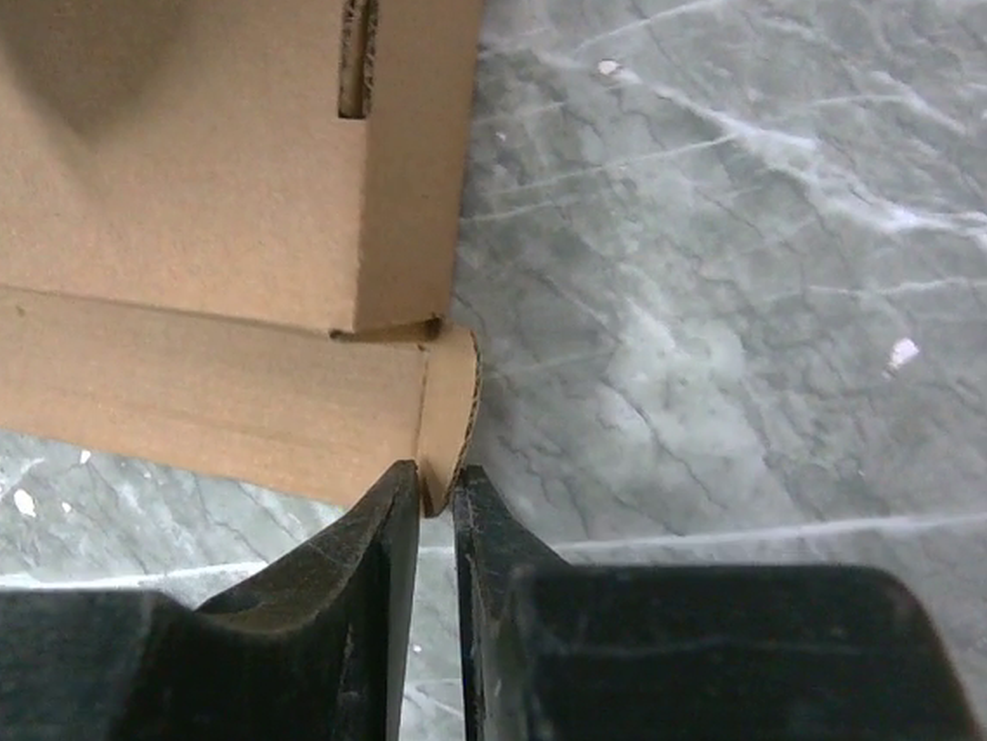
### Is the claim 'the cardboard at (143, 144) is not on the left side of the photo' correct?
No

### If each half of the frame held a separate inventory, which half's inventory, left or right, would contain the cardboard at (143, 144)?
Left

